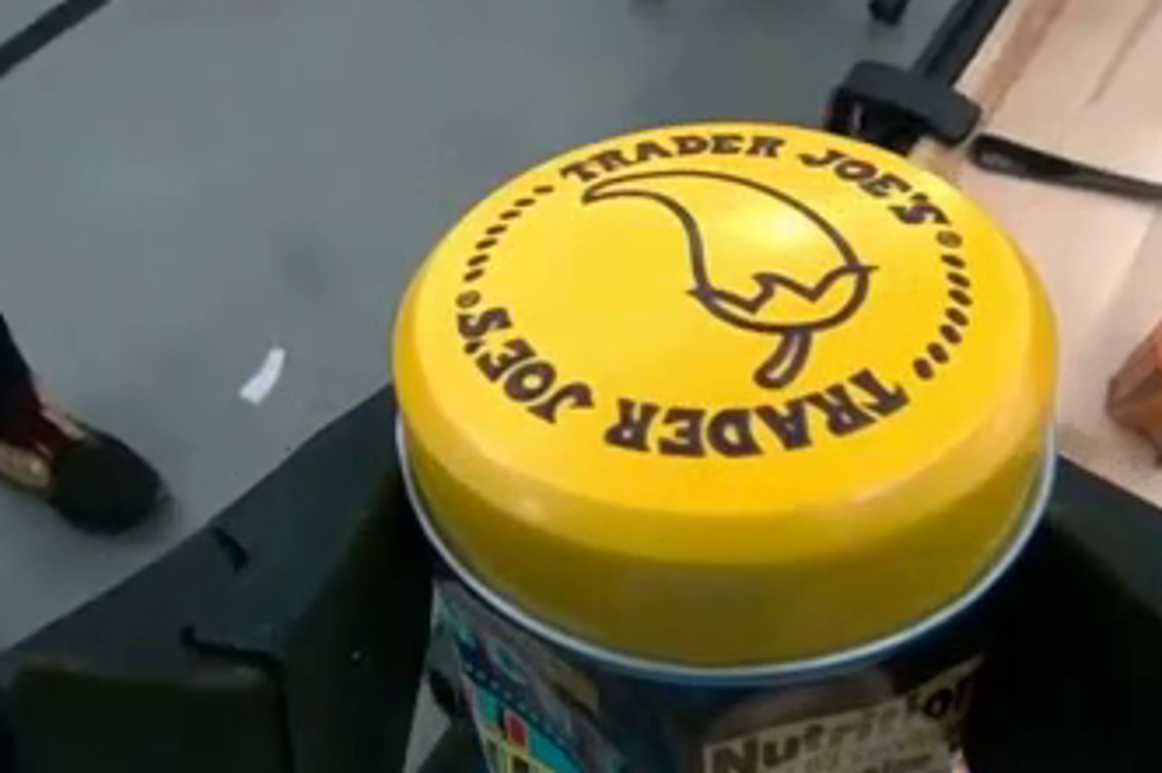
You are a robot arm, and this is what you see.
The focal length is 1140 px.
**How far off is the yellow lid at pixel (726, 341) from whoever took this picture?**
0.076 m.

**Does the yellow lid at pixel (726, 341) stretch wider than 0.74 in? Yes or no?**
Yes.

